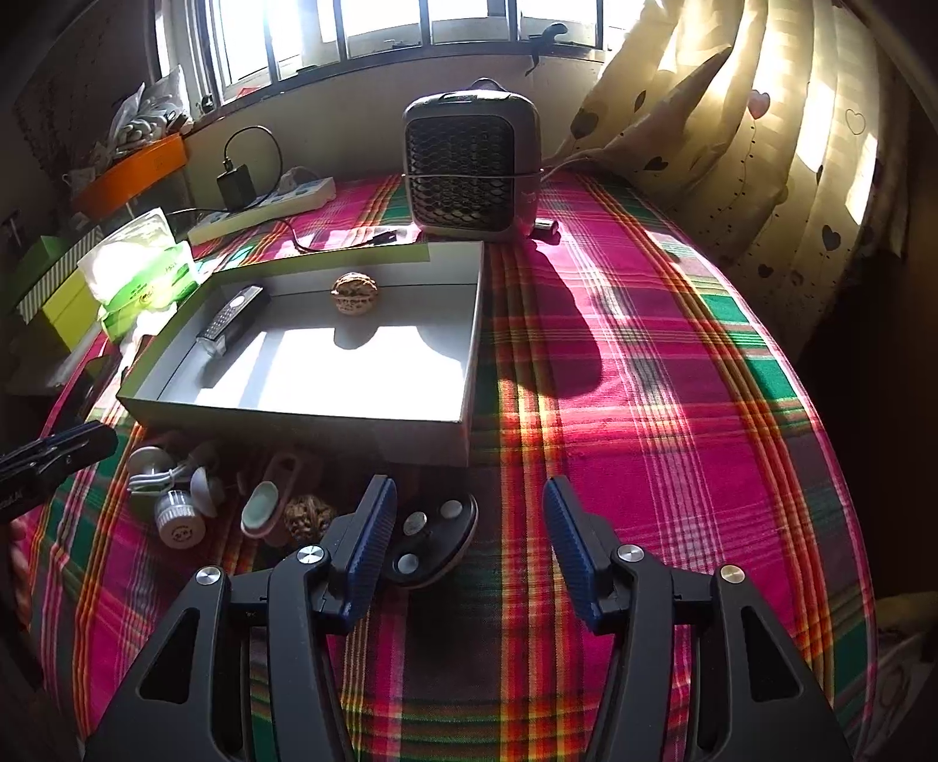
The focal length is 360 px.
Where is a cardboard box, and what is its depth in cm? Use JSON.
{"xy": [379, 384], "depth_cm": 19.3}
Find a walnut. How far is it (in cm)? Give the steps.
Location: (353, 292)
Edge pixels: (348, 315), (359, 273)
Size in pixels = sqrt((359 - 348)^2 + (315 - 273)^2) = 43 px
True size ≈ 2.8 cm
Distance = focal length * true size / size in pixels = 360 * 2.8 / 43 = 23.4 cm
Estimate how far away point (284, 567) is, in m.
0.066
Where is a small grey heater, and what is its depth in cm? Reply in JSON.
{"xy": [470, 144], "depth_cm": 22.5}
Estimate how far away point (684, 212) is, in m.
0.503
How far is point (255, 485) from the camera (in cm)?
15.5
